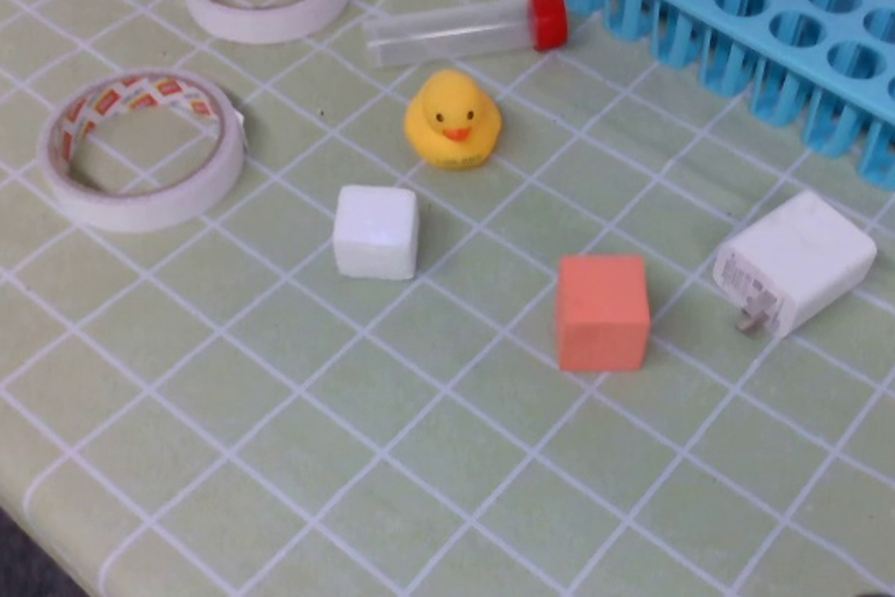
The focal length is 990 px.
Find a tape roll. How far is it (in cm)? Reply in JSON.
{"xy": [140, 214], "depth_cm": 47.7}
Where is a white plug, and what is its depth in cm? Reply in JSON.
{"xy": [795, 259], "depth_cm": 44.8}
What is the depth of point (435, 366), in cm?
45.0
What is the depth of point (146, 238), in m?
0.48
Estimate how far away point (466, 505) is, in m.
0.41
